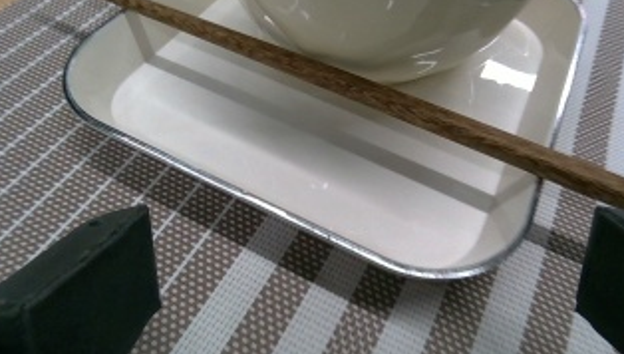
When you look at this picture and think about how far things are from the camera, which would you say is nearer, the surface at column 70, row 24 or the surface at column 241, row 150? Reply in plain English.
Answer: Comparing the surface at column 70, row 24 with the surface at column 241, row 150, the nearer to the camera is the surface at column 241, row 150.
Measured from the camera, is the surface at column 165, row 287 farther than the surface at column 94, row 100? Answer yes or no.
Answer: no
Quick one: depth of the surface at column 593, row 162, in cm? No need to be exact. Reply in plain English.
Answer: The camera sees the surface at column 593, row 162 at a depth of 15 centimetres.
Estimate how far from the lens the surface at column 312, row 54 is. Measure in cm. No need to be exact. Reply in plain English.
Answer: In camera coordinates, the surface at column 312, row 54 has a depth of 14 centimetres.
So how far away from us is the surface at column 4, row 183 in this picture, in cm? No need to be exact. Reply in plain English.
Answer: The surface at column 4, row 183 has a depth from the camera of 14 centimetres.
If I drew a straight line from the surface at column 312, row 54 to the surface at column 165, row 287, how long would it be, in cm? No need to be exact. Reply in plain English.
Answer: The 3D distance between the surface at column 312, row 54 and the surface at column 165, row 287 comes to 8 centimetres.
